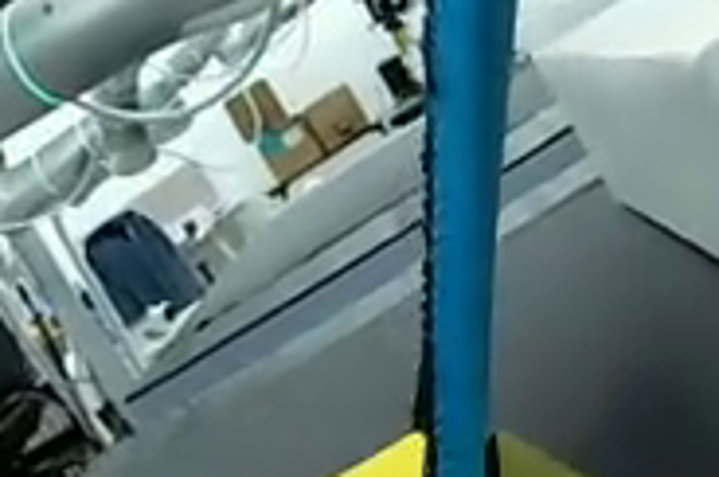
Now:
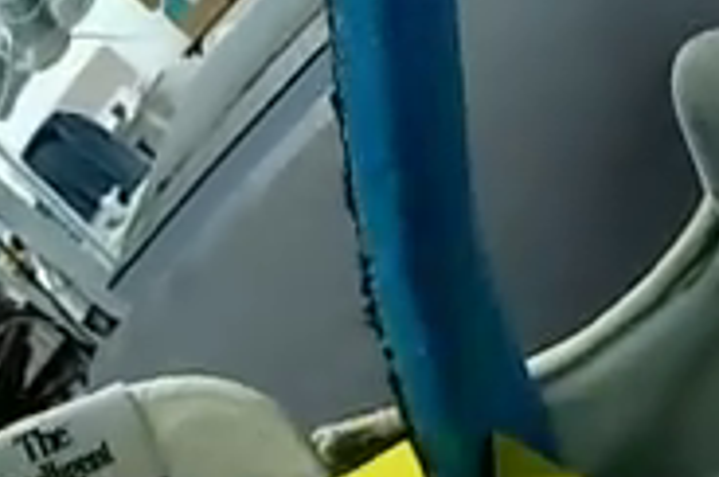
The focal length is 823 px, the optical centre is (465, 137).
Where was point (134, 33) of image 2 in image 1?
[222, 163]
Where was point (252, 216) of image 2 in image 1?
[270, 390]
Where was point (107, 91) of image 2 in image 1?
[184, 206]
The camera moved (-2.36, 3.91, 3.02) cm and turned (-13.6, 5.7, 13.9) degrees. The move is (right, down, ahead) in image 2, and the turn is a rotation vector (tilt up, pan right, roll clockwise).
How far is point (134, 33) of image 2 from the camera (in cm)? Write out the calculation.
Same point in image 1: (222, 163)
Lens distortion: too large to triangulate
Depth: about 430.3 cm
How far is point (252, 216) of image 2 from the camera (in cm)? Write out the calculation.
Same point in image 1: (270, 390)
Lens distortion: too large to triangulate
Depth: about 76.1 cm
